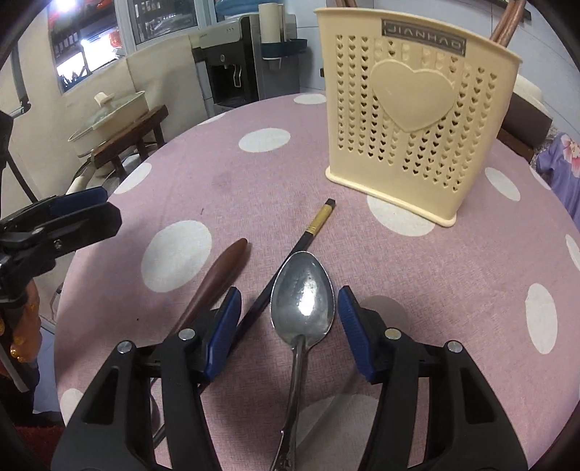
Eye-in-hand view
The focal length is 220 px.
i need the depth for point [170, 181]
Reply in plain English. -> Around 237 mm.
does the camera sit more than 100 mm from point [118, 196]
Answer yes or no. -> Yes.
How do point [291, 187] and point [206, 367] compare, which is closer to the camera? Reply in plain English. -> point [206, 367]
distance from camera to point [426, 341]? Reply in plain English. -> It's about 106 mm away.
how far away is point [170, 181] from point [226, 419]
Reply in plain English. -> It's about 249 mm.
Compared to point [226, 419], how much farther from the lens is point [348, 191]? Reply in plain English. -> Roughly 107 mm farther from the camera.
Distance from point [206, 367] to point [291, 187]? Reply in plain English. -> roughly 171 mm
